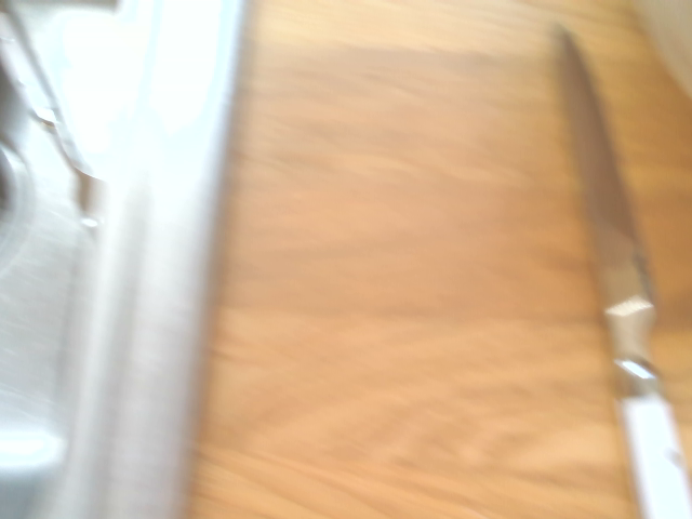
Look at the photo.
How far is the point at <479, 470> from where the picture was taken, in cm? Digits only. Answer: 22.5
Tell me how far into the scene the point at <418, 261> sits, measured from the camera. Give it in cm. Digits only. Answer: 23.7
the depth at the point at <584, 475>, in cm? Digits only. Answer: 22.5
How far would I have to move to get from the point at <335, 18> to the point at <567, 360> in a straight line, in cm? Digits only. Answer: 15.4
